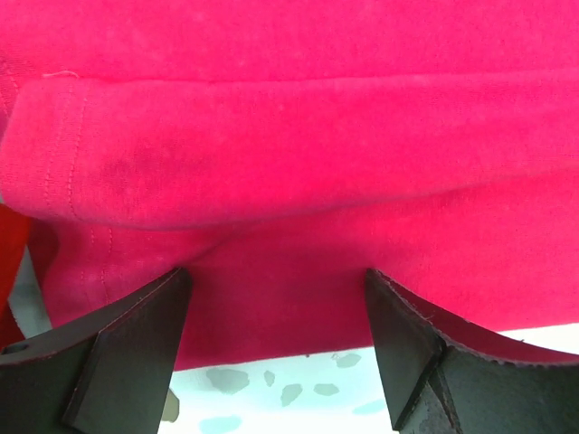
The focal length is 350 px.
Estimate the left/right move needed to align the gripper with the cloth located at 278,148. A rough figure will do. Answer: Best guess: 2 mm right.
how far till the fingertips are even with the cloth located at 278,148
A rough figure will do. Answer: Looks like 20 mm.
